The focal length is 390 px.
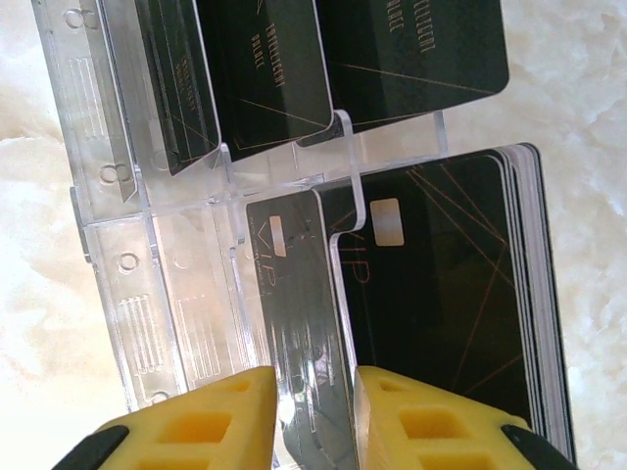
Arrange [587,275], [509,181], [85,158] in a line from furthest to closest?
[587,275], [85,158], [509,181]

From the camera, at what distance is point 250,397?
7.4 centimetres

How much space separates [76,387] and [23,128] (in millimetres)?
106

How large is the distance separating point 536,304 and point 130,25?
6.90 inches

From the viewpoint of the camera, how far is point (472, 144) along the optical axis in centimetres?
20.1

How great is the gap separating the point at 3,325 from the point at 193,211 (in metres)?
0.09

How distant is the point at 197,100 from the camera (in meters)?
0.10

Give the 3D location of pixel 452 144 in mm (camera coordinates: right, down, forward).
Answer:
(71, -49, 198)

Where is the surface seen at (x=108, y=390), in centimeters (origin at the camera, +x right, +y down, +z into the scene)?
(-8.7, 6.4, 16.1)

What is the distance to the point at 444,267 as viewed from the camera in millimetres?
82

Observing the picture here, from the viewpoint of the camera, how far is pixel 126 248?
6.32 inches

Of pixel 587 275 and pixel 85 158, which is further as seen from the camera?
pixel 587 275

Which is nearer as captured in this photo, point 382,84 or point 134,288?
point 382,84

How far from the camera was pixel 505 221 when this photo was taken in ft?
0.23

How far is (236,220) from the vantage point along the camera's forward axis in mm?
171

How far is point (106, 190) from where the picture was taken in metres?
0.16

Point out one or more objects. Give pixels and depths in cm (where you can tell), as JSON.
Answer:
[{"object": "clear stand", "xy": [148, 295]}, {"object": "credit cards", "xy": [441, 305], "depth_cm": 8.4}]

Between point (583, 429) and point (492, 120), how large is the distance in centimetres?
19.3
